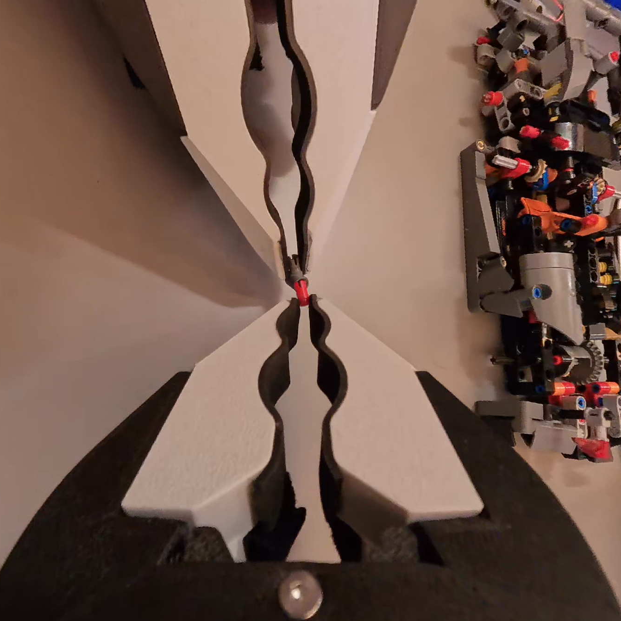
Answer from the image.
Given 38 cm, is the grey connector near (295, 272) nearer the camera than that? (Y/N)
Y
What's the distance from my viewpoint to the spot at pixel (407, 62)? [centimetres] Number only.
23.6
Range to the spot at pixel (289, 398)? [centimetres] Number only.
17.0
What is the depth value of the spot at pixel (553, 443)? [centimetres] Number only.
19.0
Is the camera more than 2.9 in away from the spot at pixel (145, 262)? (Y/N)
Y
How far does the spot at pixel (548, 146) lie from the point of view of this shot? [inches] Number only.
8.7
